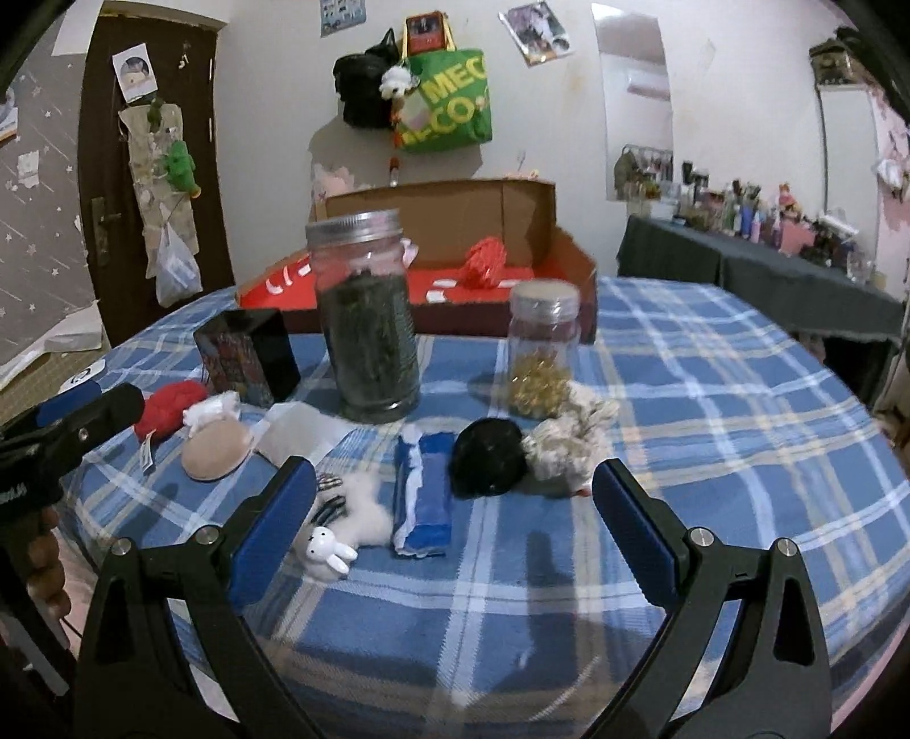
how wide would u say the tall jar at pixel (355, 252) is
A rough figure will do. Width-wise, the tall jar at pixel (355, 252) comes in at 0.05 meters.
Which object lies further away from the lens, the tall jar at pixel (355, 252) or the blue plaid cloth? Ranking the tall jar at pixel (355, 252) and the blue plaid cloth by depth, the farther comes out as the tall jar.
